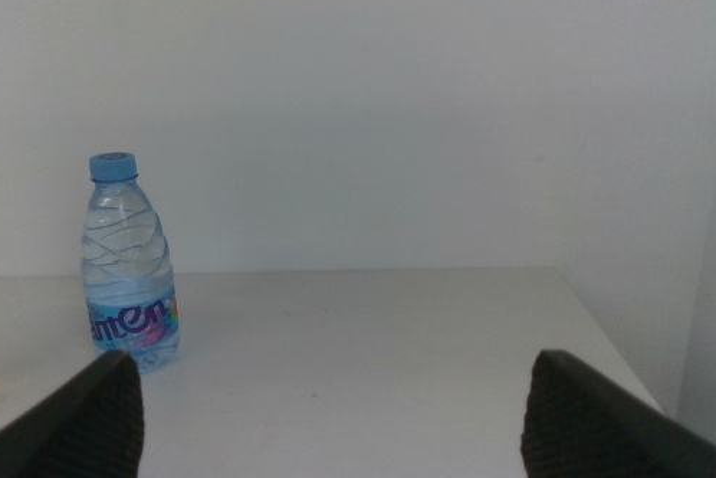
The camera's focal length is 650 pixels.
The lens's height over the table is 262 mm.
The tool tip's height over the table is 194 mm.
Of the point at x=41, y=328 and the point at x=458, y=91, the point at x=458, y=91 is higher.
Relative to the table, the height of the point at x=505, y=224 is 47 mm.
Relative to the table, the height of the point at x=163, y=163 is 116 mm.
